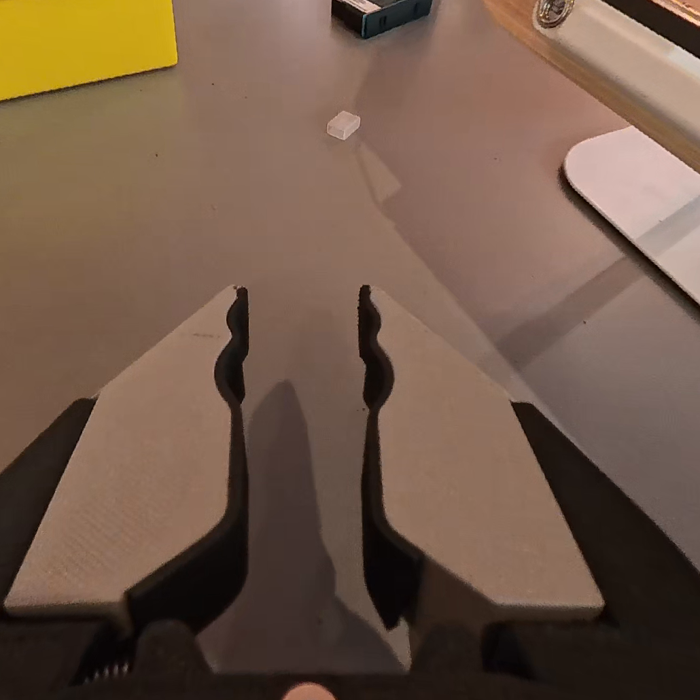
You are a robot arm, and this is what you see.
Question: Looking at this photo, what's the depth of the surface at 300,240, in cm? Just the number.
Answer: 24

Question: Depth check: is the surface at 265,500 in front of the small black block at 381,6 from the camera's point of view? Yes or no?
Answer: yes

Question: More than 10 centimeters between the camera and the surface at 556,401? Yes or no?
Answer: yes

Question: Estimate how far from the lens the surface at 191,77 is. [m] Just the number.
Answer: 0.31

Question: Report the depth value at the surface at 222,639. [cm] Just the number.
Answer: 15

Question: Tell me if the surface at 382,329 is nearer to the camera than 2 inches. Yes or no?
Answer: no

